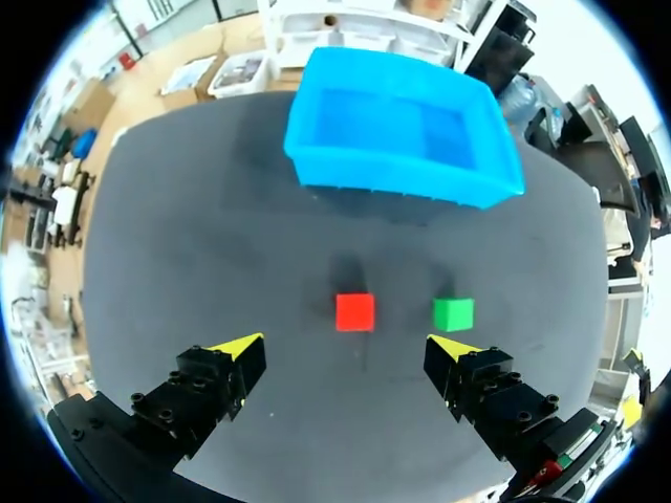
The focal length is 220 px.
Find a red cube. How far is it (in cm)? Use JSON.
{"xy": [355, 310], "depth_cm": 17.7}
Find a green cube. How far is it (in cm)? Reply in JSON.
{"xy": [453, 312], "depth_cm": 18.3}
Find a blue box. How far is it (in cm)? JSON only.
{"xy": [398, 130], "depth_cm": 23.3}
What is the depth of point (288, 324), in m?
0.198
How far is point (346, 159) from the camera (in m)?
0.156
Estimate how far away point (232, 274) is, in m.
0.199
